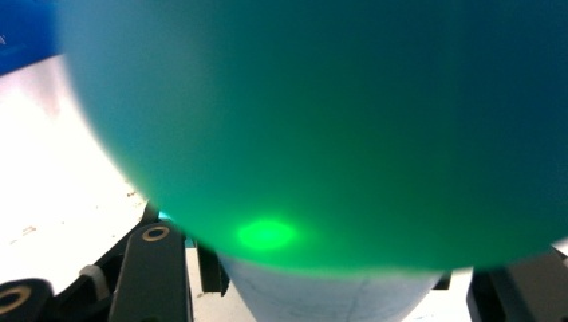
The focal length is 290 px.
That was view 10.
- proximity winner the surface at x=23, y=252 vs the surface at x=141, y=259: The surface at x=141, y=259.
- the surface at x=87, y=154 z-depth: 21.7 centimetres.
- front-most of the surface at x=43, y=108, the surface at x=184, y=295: The surface at x=184, y=295.
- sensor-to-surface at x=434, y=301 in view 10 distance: 14.9 centimetres.
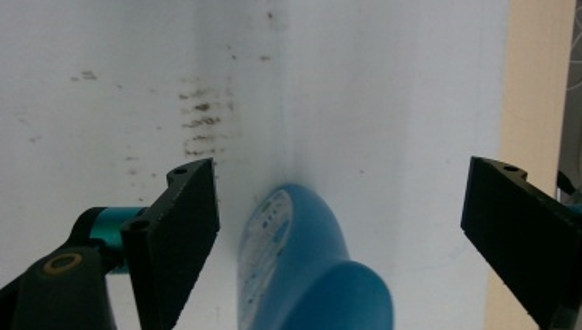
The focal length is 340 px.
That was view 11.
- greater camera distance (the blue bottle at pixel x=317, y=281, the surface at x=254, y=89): The surface at x=254, y=89.
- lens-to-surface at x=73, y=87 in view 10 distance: 26.3 centimetres.
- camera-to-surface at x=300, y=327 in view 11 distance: 12.7 centimetres.
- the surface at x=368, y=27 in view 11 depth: 26.7 centimetres.
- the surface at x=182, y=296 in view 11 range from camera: 8.0 centimetres.
